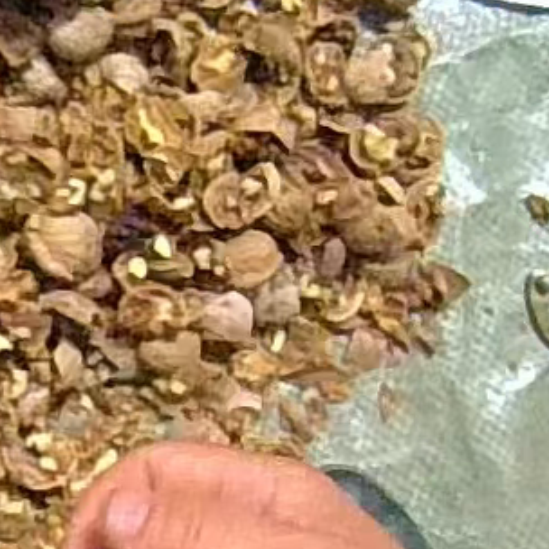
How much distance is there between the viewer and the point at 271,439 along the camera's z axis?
19.81 inches

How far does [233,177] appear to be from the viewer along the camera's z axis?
18.84 inches

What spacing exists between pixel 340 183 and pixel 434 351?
0.314 ft

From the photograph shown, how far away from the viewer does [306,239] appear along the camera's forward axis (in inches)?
20.25

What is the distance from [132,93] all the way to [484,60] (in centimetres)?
18.3

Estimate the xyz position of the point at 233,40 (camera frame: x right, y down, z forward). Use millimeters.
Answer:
(-20, -112, 508)

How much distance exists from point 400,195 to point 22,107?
0.597ft

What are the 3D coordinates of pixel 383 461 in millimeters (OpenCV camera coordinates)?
(54, 92, 519)

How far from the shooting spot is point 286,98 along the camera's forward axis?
0.513 meters

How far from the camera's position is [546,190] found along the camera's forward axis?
54.4 cm

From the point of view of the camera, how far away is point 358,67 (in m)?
0.516

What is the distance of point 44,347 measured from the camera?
471 mm

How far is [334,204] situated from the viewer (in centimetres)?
50.8

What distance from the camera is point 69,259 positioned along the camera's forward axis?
1.497 ft

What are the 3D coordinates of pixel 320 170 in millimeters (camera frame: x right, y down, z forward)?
(22, -50, 513)
